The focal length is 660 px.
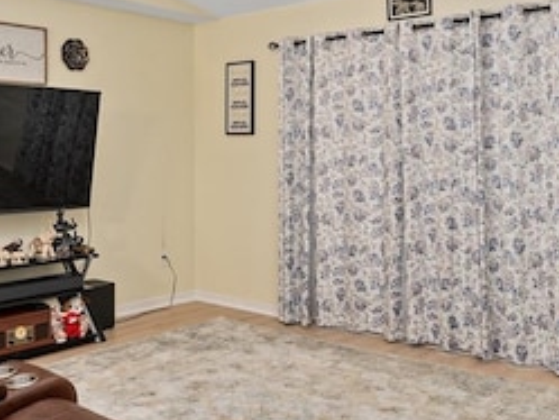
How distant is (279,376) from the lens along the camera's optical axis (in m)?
3.92

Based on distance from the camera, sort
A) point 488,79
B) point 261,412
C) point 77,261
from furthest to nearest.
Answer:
1. point 77,261
2. point 488,79
3. point 261,412

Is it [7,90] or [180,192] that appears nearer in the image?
[7,90]

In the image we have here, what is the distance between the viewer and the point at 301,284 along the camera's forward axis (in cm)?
517

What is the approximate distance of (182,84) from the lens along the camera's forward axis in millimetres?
5799

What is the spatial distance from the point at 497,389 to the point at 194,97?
11.6 feet

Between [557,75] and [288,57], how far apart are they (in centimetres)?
205

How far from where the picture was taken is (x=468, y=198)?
14.1 ft

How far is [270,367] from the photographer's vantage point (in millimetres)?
4094

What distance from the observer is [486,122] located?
4.24 m

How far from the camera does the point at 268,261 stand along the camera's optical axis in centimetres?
553

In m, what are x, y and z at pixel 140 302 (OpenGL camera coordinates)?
(-1.15, -0.74, -5.52)

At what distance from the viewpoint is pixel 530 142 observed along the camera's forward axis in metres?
4.07

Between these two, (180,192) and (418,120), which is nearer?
(418,120)

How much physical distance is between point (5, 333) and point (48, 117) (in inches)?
56.8

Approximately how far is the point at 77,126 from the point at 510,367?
10.7 ft

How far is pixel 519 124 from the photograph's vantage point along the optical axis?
161 inches

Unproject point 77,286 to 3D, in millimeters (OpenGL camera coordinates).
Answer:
(-1398, -514, -4629)

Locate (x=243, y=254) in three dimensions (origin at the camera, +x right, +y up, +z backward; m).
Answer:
(-0.31, -0.36, -5.68)

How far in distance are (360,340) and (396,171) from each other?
1.21m

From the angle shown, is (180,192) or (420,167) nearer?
(420,167)

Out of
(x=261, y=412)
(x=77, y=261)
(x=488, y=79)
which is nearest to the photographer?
(x=261, y=412)

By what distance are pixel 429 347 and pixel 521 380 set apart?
0.77 m
